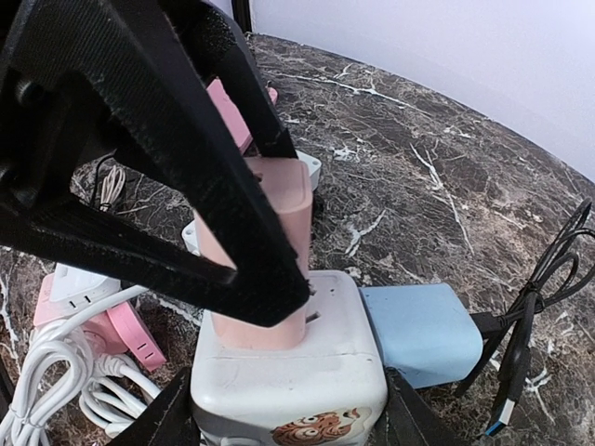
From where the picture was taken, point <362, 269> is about 11.4 in away.
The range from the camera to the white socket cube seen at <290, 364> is 3.2 in.
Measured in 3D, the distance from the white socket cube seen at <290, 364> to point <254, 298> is 1.1 in.
